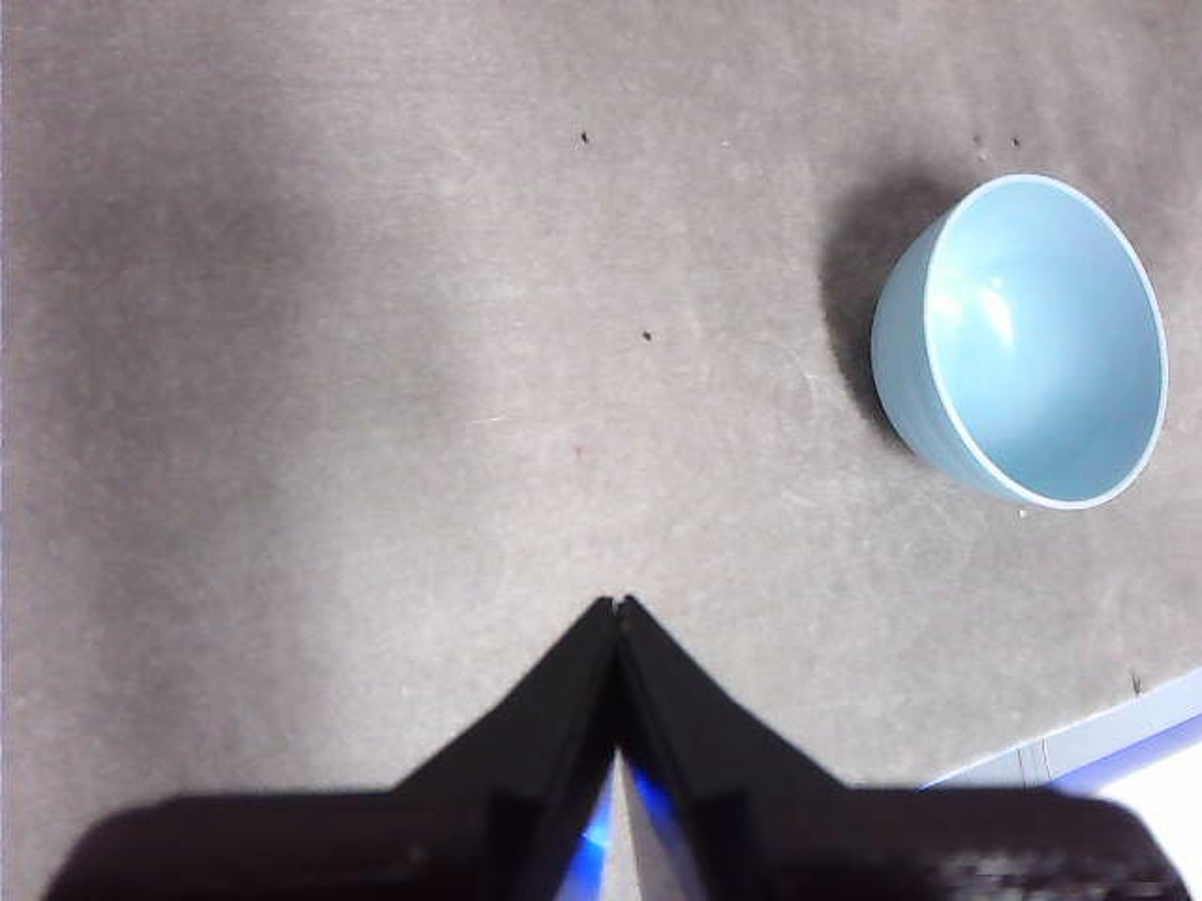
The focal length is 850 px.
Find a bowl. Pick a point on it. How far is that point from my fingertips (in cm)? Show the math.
Where the fingertips would meet: pixel (622, 656), depth ≈ 12.3 cm
Bowl: pixel (1024, 338), depth ≈ 36.1 cm
Forward = object depth - fingertip depth = 36.1 - 12.3 = 23.8 cm
Right of the fingertips ≈ 17.1 cm
Down from the fingertips ≈ -7.7 cm
Total distance = √(forward² + right² + down²) = √(23.8² + 17.1² + (-7.7)²) = 30.3 cm
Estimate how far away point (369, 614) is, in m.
0.253
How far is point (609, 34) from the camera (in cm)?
31.2
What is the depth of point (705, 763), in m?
0.082
